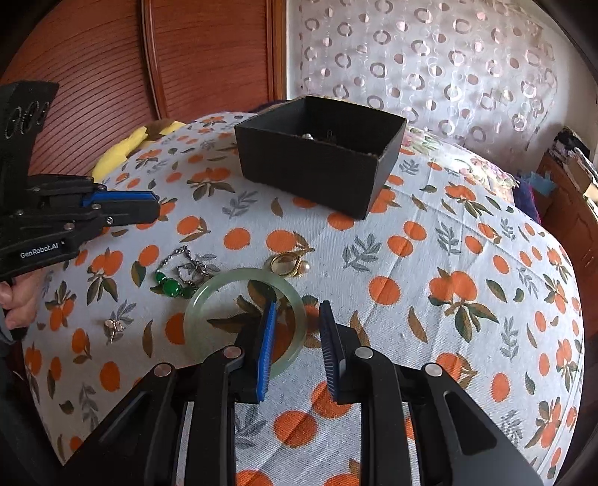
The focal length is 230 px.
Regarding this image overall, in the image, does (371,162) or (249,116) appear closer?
(371,162)

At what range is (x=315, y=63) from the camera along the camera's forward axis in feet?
5.176

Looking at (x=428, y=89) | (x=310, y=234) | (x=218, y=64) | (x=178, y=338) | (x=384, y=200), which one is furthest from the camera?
(x=428, y=89)

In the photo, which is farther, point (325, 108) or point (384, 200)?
point (325, 108)

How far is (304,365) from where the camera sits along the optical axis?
0.364ft

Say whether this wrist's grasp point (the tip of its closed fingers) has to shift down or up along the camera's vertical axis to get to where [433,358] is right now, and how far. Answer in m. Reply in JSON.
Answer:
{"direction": "down", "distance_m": 0.026}

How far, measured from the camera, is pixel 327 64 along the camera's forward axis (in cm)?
153.6

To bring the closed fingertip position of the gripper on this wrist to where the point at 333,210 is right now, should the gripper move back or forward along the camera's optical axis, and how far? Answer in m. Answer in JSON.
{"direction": "forward", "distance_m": 0.055}

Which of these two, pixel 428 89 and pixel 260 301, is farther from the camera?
pixel 428 89

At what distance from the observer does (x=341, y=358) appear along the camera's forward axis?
2.96 inches

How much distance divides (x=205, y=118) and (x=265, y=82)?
0.963m

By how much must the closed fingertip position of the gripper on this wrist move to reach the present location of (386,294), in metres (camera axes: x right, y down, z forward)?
(0.055, -0.010, 0.007)

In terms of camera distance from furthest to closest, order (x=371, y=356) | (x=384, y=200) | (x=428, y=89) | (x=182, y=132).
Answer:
(x=428, y=89), (x=182, y=132), (x=384, y=200), (x=371, y=356)

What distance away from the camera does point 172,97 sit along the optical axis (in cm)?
64.8

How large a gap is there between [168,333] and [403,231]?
0.604 feet

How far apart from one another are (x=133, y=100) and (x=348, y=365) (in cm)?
97.1

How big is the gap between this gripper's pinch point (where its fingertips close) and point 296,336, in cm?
1.4

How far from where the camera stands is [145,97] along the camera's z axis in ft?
1.874

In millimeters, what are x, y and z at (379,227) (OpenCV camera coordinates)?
(64, -19, 172)

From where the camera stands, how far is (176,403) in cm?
5.5

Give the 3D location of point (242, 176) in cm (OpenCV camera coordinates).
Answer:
(-5.5, -7.6, 21.8)

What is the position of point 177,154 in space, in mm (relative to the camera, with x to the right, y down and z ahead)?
(-165, -133, 264)

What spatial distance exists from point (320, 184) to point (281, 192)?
0.138 feet

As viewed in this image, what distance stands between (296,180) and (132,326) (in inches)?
6.56

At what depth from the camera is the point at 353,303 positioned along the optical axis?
0.438ft

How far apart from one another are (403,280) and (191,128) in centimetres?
39.7

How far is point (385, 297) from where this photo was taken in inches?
5.32
